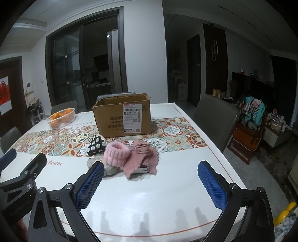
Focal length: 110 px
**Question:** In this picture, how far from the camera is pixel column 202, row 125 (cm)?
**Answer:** 59.1 cm

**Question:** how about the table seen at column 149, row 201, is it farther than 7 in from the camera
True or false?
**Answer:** true

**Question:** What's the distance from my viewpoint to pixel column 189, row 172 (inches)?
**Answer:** 11.8 in

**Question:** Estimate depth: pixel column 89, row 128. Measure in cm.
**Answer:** 59.0 cm

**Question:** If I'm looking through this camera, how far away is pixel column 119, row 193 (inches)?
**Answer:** 9.9 in

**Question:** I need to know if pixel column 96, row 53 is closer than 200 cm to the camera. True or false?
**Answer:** false

